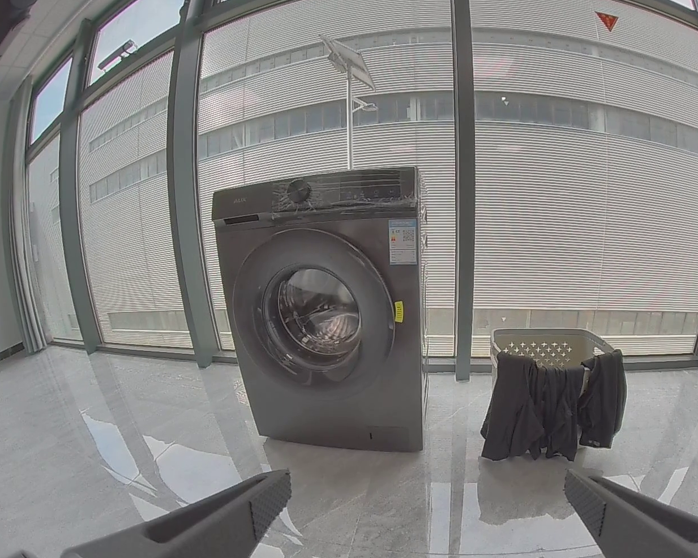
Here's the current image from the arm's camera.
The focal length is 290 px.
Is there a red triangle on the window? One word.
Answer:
Yes
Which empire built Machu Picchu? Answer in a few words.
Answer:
The Inca Empire
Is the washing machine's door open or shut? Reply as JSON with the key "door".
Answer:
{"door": "shut"}
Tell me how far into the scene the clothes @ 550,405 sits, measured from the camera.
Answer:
The depth is 60.0 cm.
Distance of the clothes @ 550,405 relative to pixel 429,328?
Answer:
About 78.0 cm apart.
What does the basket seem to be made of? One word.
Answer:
Plastic
